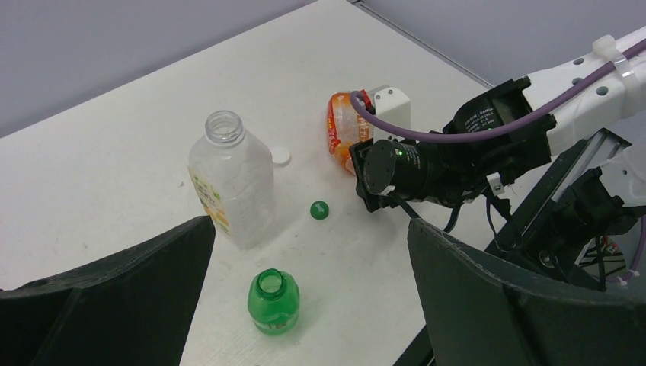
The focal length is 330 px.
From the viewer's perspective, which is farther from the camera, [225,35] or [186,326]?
[225,35]

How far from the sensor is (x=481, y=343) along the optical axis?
0.270 ft

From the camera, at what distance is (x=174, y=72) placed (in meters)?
0.686

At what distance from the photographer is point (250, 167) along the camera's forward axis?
0.367 meters

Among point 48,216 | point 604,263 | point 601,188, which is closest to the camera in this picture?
point 601,188

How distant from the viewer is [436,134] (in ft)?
1.038

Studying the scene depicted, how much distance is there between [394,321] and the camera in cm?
46.2

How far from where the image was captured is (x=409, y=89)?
725 mm

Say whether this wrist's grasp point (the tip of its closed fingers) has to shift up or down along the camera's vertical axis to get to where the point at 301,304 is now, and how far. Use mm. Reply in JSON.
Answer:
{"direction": "down", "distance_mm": 148}

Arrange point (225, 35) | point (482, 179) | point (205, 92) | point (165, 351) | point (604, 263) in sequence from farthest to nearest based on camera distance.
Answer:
point (225, 35), point (205, 92), point (604, 263), point (482, 179), point (165, 351)

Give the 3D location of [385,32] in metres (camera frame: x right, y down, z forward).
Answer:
(0.165, -0.394, 0.835)

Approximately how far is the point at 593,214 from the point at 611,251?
0.497 feet

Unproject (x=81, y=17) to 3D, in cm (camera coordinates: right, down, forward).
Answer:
(-39.6, -28.0, 53.7)

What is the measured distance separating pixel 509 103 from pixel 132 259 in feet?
1.062

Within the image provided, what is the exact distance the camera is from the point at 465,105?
0.322 meters

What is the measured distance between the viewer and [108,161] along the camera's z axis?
1.829ft

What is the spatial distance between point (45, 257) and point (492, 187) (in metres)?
0.586

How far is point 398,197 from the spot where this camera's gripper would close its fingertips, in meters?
0.212

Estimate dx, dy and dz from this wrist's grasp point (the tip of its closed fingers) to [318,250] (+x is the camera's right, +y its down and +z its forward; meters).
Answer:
(0.000, 0.080, 0.359)

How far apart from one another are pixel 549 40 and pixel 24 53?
0.962 meters

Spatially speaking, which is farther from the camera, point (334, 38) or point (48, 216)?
point (334, 38)

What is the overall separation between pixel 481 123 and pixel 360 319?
0.303 meters

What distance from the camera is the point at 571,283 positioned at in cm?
50.5

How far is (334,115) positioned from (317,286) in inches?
11.31

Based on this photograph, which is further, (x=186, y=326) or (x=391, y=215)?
(x=391, y=215)

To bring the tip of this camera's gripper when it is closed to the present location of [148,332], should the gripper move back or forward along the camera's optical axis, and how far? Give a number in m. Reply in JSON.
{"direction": "back", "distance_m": 0.055}

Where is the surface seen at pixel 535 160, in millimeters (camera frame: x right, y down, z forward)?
(198, -25, 302)
